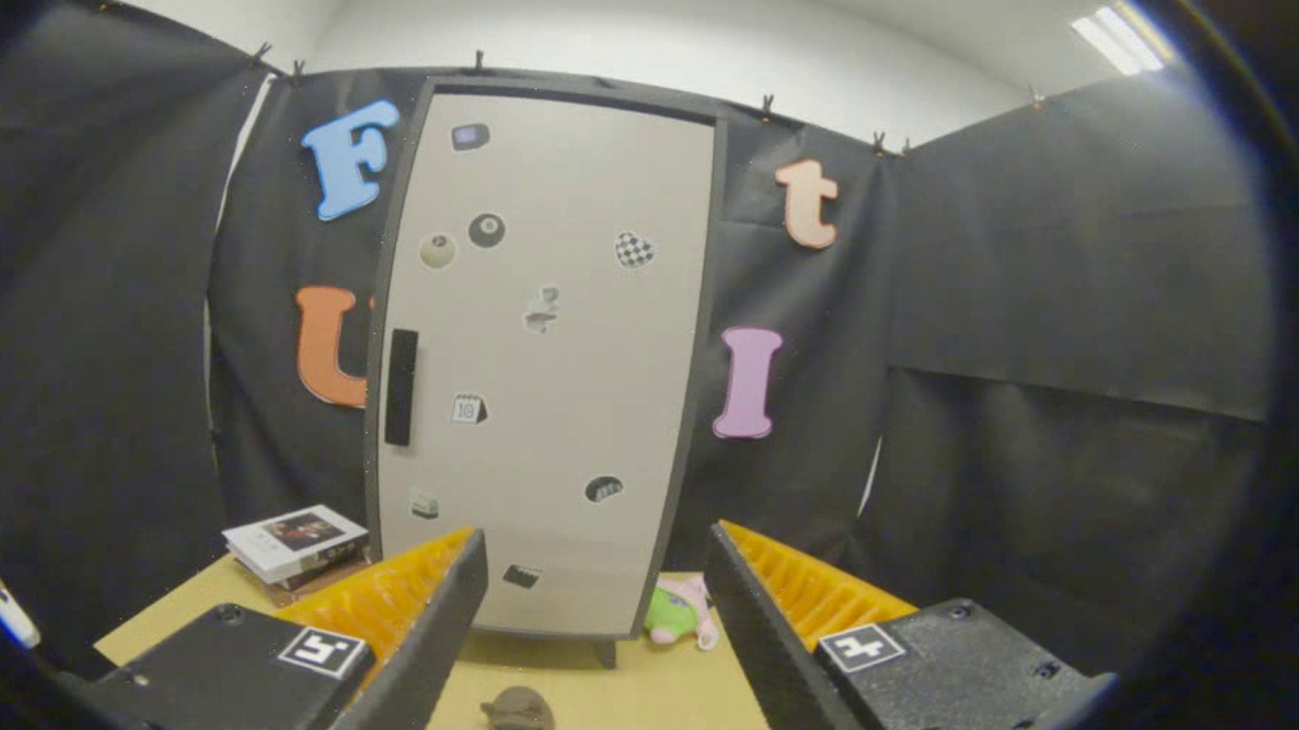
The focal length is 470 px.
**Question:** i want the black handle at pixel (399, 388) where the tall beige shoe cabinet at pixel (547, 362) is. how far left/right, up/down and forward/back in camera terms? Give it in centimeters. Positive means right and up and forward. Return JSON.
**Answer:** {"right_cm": 18.2, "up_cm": 3.7, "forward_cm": 1.3}

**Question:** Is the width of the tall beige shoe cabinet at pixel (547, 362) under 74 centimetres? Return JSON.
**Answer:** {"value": true}

